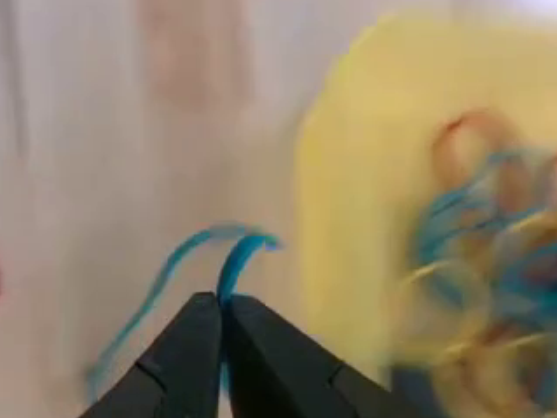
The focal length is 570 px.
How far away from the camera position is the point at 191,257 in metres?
0.207

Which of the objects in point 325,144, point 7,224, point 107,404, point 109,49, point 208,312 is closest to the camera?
point 107,404

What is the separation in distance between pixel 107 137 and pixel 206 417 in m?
0.159

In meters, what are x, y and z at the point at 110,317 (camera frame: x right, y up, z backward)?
(-0.059, -0.038, -0.194)

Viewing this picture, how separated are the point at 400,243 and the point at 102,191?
118mm

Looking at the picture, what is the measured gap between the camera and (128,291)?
0.197m

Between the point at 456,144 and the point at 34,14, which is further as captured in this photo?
the point at 456,144

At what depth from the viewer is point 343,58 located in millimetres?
240

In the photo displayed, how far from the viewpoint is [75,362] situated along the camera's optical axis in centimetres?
18.7

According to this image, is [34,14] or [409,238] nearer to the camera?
[34,14]

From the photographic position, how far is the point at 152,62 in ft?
0.698

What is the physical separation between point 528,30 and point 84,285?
219 millimetres

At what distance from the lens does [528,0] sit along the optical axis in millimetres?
274

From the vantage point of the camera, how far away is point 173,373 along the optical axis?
71 mm

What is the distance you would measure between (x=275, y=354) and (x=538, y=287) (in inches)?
7.70

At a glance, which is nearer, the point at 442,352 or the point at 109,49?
the point at 109,49

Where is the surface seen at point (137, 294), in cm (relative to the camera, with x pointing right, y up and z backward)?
(-5.1, -3.1, -19.8)

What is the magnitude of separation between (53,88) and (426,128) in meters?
0.149

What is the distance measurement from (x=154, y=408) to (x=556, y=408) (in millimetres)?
224

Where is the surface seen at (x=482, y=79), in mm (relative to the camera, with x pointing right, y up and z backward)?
(84, 54, -260)

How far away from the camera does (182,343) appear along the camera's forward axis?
8.1 centimetres

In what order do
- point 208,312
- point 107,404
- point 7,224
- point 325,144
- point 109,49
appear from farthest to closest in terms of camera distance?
point 325,144, point 109,49, point 7,224, point 208,312, point 107,404

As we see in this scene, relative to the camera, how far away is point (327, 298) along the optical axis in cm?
22.1
